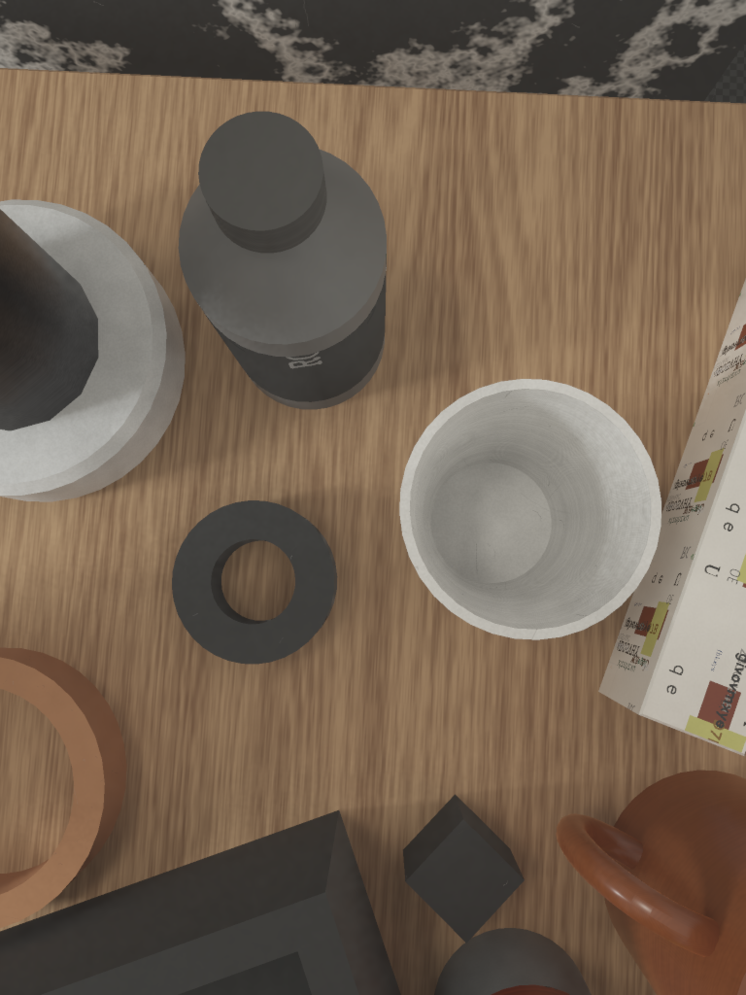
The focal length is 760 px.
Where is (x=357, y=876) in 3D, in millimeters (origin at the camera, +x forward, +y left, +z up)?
(286, 6, -143)

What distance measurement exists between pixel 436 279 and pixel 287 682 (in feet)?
0.577

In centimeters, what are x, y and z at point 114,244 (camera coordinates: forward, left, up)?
(28.1, 9.6, 9.4)

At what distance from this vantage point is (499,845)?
0.281m

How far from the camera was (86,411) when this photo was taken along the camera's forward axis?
0.904ft

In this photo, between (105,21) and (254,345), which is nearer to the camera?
(254,345)

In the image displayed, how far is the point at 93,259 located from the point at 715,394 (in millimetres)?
243

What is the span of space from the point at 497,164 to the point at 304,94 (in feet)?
0.288

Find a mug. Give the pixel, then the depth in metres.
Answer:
(684, 865), 0.238 metres

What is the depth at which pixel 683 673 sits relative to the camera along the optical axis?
0.828 ft

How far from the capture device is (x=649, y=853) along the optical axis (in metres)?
0.260

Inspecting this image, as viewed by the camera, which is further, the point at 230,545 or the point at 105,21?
the point at 105,21

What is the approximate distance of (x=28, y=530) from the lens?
0.307 metres

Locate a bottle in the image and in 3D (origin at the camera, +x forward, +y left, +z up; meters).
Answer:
(288, 260), at (0.198, 0.022, 0.062)

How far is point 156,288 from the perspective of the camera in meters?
0.285

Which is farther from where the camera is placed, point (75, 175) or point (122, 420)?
point (75, 175)

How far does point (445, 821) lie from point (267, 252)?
21.0 centimetres

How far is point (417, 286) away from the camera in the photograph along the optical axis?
31.5 cm

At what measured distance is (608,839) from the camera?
0.871 feet
